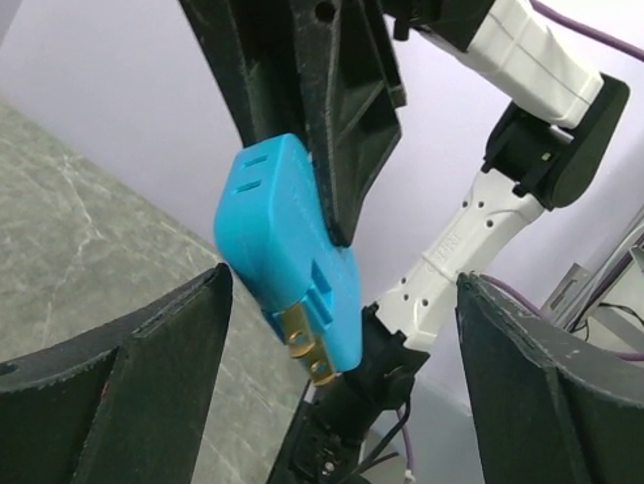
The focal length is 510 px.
<question>Sideways distance, fingertips to the brass prongs at <312, 342>? Tell me briefly.</question>
<answer>Should be 0.7 cm left.</answer>
